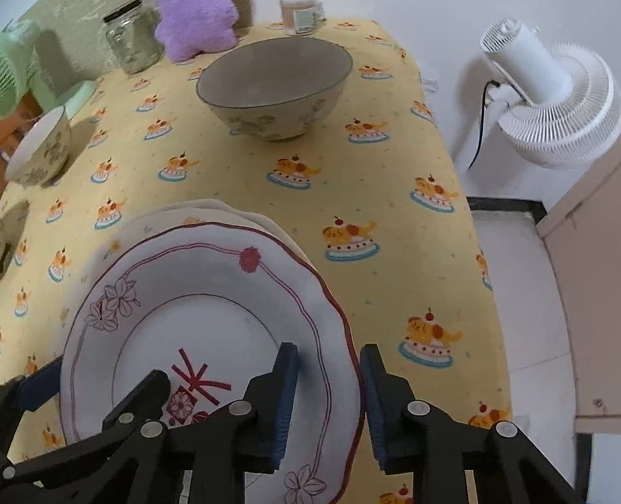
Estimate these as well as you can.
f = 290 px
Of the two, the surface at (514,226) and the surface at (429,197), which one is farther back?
surface at (514,226)
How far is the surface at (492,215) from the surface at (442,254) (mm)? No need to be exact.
1054
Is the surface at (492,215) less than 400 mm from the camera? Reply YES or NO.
NO.
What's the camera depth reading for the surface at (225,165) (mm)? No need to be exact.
246
